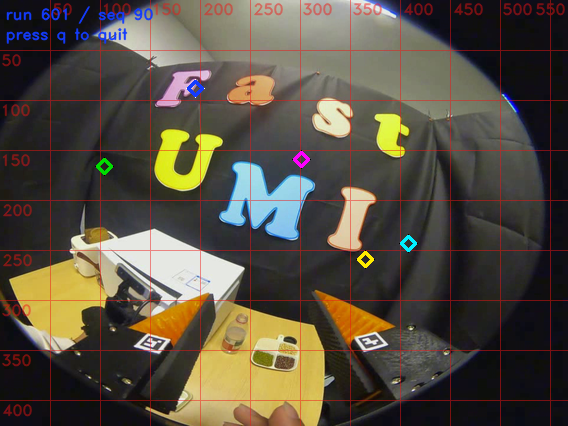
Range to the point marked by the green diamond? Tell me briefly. About 689 mm from the camera.
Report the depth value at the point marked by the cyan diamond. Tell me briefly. Estimated at 767 mm.
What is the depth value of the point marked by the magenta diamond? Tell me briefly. Depth: 755 mm.
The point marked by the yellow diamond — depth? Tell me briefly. The point marked by the yellow diamond sits about 772 mm away.
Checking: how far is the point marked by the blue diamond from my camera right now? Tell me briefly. 713 mm, roughly.
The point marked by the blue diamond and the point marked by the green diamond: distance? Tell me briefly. 718 mm
